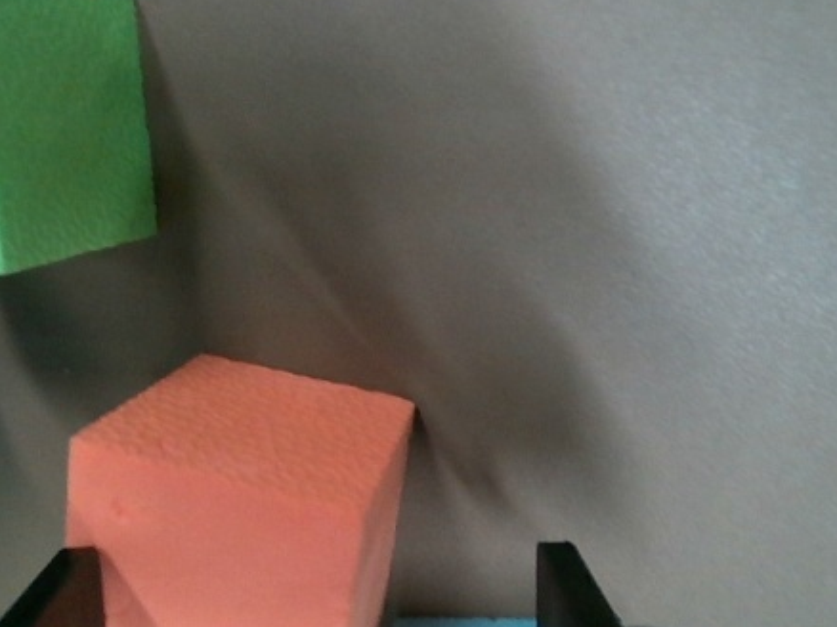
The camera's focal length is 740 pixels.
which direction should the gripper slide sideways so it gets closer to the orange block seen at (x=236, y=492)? left
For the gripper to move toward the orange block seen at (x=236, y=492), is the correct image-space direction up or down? up
